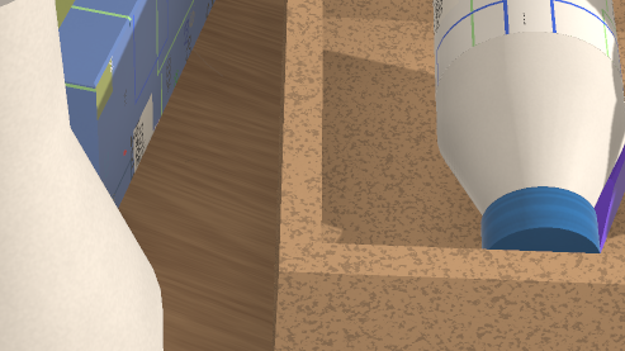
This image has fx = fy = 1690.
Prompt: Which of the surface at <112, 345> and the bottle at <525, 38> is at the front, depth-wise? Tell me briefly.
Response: The surface at <112, 345> is closest.

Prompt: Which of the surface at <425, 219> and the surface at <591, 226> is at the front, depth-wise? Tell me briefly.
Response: The surface at <591, 226> is closest.

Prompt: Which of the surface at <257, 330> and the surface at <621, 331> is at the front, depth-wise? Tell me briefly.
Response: The surface at <621, 331> is closest.

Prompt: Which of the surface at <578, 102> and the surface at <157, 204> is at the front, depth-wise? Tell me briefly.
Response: The surface at <578, 102> is closest.

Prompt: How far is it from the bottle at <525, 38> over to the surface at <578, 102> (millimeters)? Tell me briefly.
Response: Approximately 23 millimetres.

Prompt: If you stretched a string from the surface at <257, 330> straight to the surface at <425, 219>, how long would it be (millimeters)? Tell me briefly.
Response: 66 millimetres

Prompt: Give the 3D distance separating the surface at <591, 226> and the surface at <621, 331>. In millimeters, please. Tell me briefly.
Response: That's roughly 30 millimetres.

